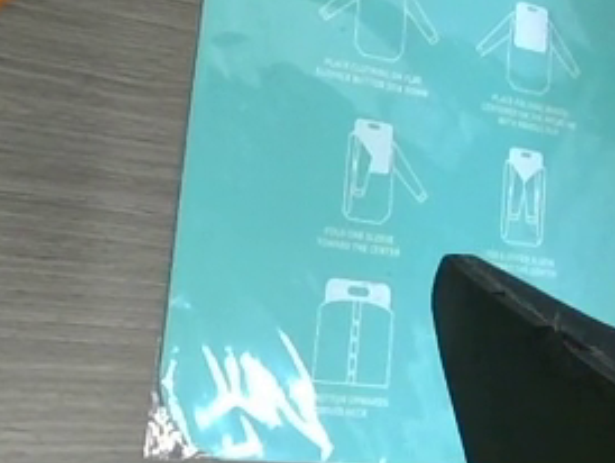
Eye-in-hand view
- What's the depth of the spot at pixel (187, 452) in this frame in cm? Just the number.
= 35.1
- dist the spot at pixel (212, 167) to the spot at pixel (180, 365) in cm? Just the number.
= 8.0
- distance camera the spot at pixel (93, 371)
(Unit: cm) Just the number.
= 33.5
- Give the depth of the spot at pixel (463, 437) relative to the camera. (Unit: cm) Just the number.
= 14.4
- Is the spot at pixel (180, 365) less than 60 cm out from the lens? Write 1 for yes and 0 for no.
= 1
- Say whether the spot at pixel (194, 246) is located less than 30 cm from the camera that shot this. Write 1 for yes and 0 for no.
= 0
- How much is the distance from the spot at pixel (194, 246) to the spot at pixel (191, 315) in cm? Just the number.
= 2.8
